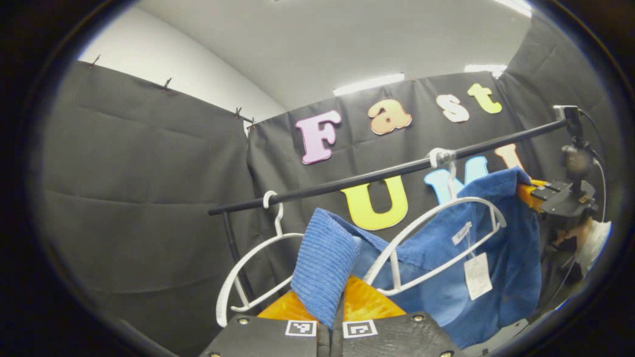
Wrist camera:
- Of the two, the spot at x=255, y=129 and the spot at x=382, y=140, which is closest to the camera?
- the spot at x=382, y=140
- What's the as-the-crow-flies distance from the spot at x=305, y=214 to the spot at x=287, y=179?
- 0.253 meters
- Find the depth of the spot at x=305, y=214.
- 0.996 meters
